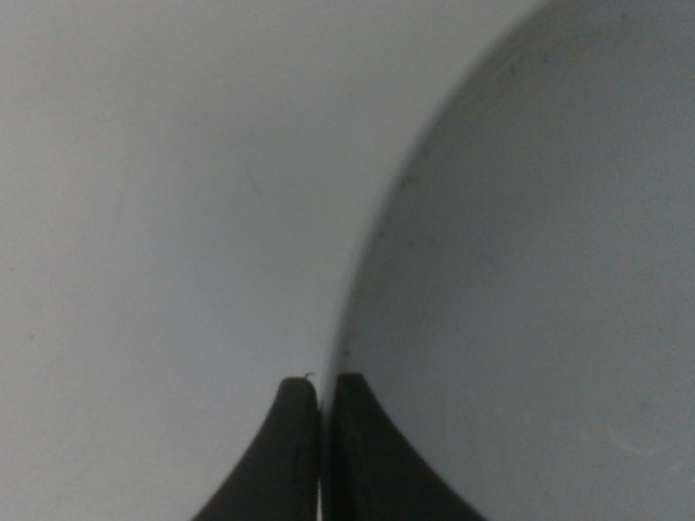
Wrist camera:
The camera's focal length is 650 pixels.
The point at (180, 74) is at a depth of 6.9 in.
The picture puts the point at (317, 155) at a depth of 7.3 in.
The point at (264, 145) appears at a camera distance of 7.2 in.
The depth of the point at (109, 398) exceeds that of the point at (458, 353) by 1.1 in.
